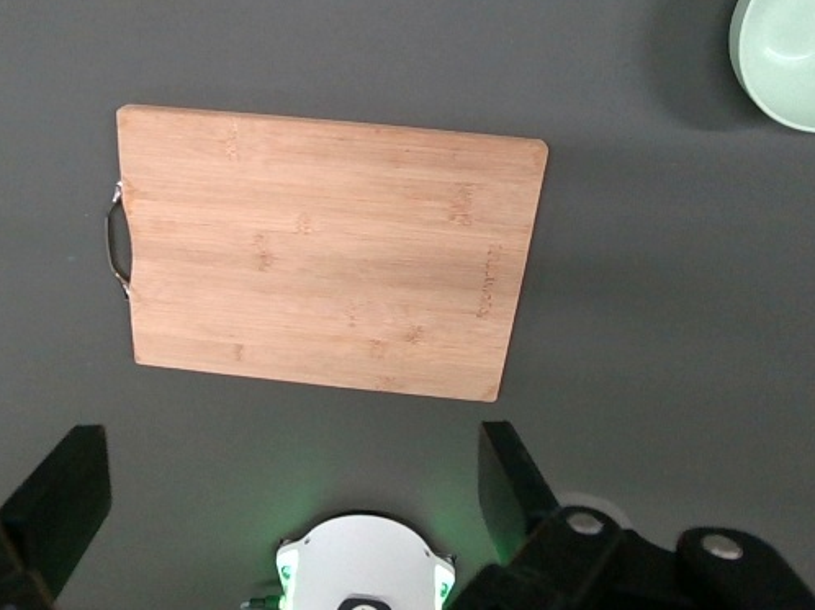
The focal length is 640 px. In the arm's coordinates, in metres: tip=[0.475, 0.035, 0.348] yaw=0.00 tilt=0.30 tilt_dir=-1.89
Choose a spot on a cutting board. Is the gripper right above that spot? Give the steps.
Cutting board: pixel (310, 251)
Spot straight below the gripper: (363, 143)
Gap right in the picture ≈ -0.044 m
Gap up in the picture ≈ -0.090 m
Picture right, in the arm's axes = (cos(yaw), sin(yaw)) = (cos(0.00), sin(0.00)) = (1.000, 0.000)
Picture up, in the arm's axes = (-sin(yaw), cos(yaw)) = (0.000, 1.000)
Move = gap right · picture right + gap up · picture up = -0.044 · (1.000, 0.000) + (-0.090) · (0.000, 1.000) = (-0.044, -0.090) m
Goal = tip + move = (0.475, 0.035) + (-0.044, -0.090) = (0.431, -0.055) m
Length of the move = √((-0.044)² + (-0.090)²) = 0.100 m
Lined up (within 0.02 m)? 0.100 ≥ 0.02, so no
